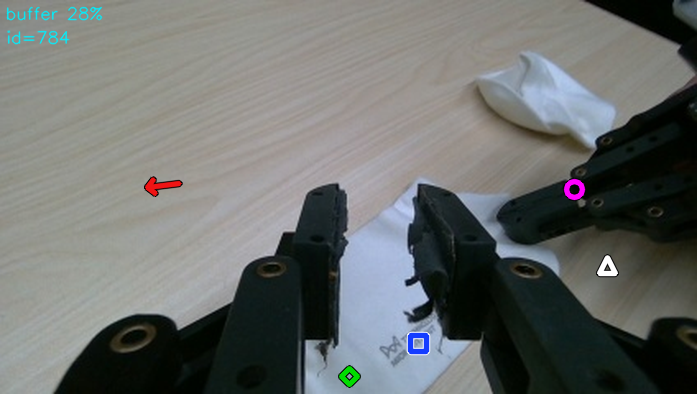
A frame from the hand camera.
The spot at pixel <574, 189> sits 7.5 inches from the camera.
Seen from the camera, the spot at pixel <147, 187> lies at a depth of 8.1 inches.
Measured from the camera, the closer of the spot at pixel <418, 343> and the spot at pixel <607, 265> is the spot at pixel <418, 343>.
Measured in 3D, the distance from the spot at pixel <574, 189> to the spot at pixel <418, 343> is 4.6 inches.
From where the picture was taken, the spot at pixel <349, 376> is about 6.2 inches away.
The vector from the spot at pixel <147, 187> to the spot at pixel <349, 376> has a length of 6.0 inches.
